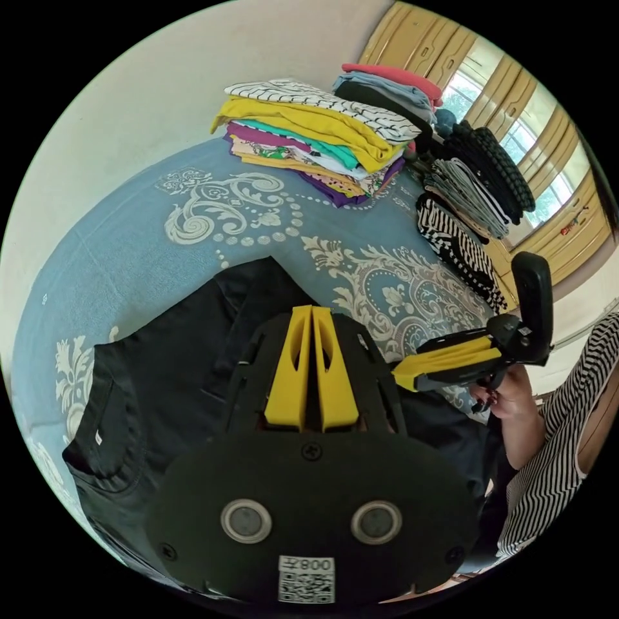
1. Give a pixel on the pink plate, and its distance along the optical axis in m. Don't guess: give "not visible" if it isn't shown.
not visible
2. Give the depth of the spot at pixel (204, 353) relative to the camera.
From where the picture was taken, the spot at pixel (204, 353) is about 0.187 meters away.
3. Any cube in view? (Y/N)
N
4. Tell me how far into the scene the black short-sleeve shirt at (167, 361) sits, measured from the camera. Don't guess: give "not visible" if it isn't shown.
Relative to the camera, the black short-sleeve shirt at (167, 361) sits at a depth of 0.170 meters.
